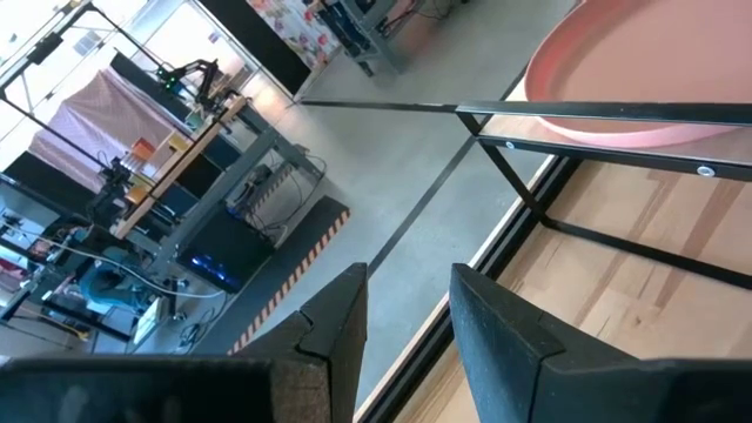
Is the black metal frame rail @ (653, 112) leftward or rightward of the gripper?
It's right for the black metal frame rail @ (653, 112).
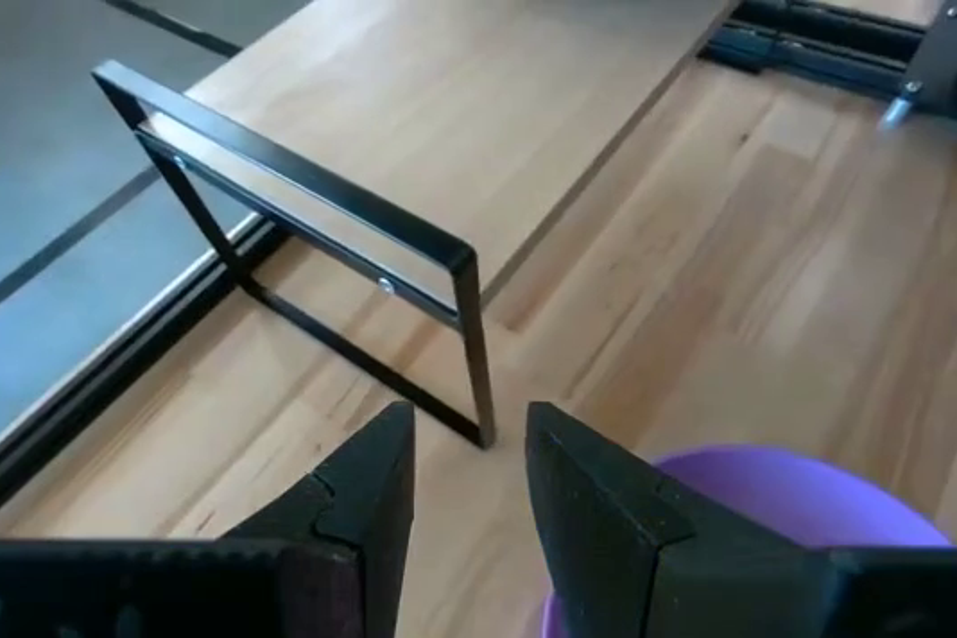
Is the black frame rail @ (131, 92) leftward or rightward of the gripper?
It's left for the black frame rail @ (131, 92).
